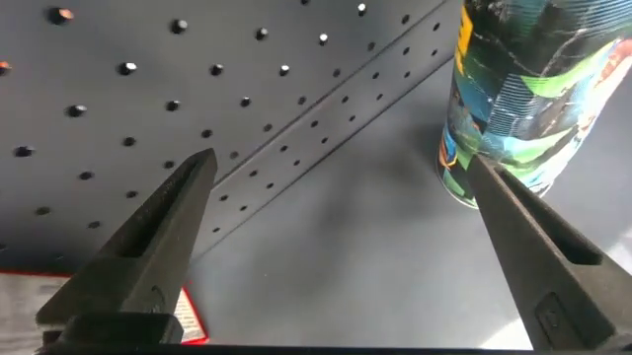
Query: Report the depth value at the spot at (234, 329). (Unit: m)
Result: It's 0.214m away.
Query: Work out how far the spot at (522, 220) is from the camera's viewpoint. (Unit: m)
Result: The depth is 0.093m.
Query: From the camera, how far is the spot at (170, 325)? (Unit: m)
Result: It's 0.067m away.
